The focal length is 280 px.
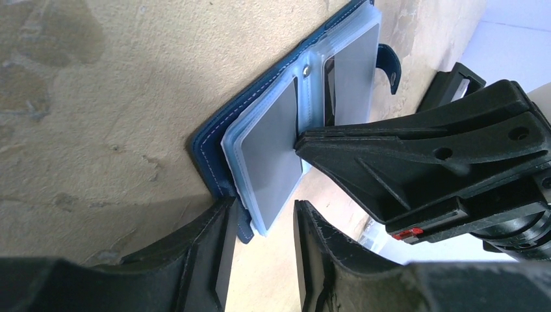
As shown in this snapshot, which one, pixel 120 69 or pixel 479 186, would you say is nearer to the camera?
pixel 120 69

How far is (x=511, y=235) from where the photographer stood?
175 mm

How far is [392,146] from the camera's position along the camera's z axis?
15.6 centimetres

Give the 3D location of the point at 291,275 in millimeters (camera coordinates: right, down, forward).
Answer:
(13, 136, 324)

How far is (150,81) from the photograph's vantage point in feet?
0.30

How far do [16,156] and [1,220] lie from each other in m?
0.02

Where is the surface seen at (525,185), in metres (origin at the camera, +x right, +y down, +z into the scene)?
(0.130, 0.014, 0.145)

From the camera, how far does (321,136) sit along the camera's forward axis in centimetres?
17.2

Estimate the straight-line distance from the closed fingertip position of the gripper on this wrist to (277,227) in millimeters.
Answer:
89

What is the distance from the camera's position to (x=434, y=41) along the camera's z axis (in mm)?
388

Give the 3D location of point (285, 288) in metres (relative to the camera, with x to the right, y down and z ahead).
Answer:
(0.007, 0.154, 0.328)

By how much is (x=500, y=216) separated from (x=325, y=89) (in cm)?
11.7

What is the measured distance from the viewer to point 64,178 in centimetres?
8.3

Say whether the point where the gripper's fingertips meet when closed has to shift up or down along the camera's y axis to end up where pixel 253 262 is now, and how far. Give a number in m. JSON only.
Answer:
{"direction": "down", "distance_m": 0.058}

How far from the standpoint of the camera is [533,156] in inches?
5.12

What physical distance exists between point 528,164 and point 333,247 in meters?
0.12

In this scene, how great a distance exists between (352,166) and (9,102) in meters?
0.16

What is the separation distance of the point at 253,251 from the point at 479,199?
0.15 metres

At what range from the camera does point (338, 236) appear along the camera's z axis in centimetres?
9.2

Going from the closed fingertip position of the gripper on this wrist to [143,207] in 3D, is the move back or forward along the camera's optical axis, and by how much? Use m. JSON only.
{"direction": "back", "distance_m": 0.036}

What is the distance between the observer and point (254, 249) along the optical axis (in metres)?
0.21

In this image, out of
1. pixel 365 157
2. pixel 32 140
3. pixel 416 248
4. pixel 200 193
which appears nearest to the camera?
pixel 32 140

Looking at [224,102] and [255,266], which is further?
[255,266]

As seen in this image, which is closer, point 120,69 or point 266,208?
point 120,69

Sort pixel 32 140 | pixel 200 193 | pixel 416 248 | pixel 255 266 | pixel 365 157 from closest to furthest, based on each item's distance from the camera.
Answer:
pixel 32 140, pixel 200 193, pixel 365 157, pixel 255 266, pixel 416 248

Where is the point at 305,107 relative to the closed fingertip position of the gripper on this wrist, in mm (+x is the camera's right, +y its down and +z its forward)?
(23, -55, 20)

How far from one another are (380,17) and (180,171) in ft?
0.50
